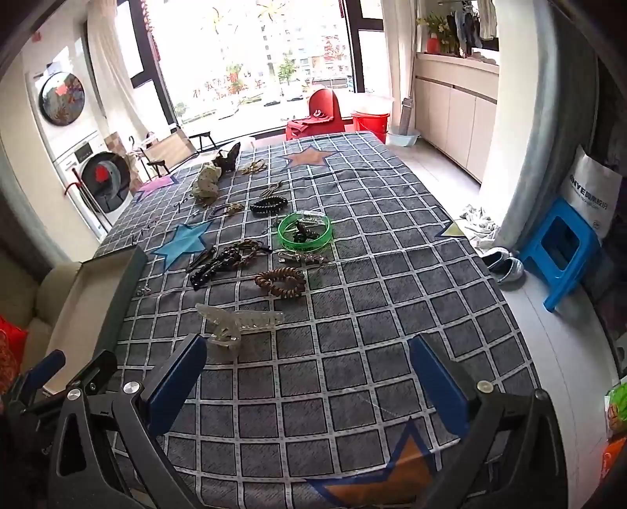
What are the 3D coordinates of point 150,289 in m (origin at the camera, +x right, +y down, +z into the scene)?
(-0.239, 0.034, 0.312)

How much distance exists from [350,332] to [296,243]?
13.5cm

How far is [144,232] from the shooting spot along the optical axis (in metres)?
0.43

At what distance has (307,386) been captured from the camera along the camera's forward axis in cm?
20.2

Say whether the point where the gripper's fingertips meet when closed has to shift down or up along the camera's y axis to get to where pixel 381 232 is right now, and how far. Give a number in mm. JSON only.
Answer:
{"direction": "up", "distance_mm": 85}

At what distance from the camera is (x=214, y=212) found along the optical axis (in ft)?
1.38

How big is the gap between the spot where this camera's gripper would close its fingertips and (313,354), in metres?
0.11

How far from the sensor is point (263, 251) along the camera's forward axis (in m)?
0.33

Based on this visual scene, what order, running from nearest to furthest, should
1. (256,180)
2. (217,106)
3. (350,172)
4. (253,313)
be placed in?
(253,313) < (350,172) < (256,180) < (217,106)

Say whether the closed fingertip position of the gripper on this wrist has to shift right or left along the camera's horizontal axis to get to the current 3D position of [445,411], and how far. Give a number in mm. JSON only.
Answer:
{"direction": "right", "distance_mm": 49}

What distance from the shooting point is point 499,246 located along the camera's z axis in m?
0.89

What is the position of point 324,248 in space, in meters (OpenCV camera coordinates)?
(0.023, -0.026, 0.318)

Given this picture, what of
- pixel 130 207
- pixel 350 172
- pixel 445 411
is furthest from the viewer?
pixel 130 207

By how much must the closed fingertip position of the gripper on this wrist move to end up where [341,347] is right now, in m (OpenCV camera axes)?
(0.033, 0.041, 0.095)

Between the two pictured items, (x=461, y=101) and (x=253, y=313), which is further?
(x=461, y=101)

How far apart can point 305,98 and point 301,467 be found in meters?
2.36

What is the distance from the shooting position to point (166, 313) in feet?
0.93

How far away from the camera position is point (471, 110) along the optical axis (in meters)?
1.00

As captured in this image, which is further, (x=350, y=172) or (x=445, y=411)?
(x=350, y=172)

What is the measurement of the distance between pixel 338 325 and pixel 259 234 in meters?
0.19

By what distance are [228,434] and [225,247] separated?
0.26 metres

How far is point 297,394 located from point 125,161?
2.10 metres

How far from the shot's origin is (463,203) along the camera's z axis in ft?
3.89

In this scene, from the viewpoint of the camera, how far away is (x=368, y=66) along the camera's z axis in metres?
1.51

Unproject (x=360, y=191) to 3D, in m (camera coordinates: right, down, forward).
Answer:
(0.093, -0.132, 0.395)

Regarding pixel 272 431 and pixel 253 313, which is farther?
pixel 253 313

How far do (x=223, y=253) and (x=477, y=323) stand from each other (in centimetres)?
33.2
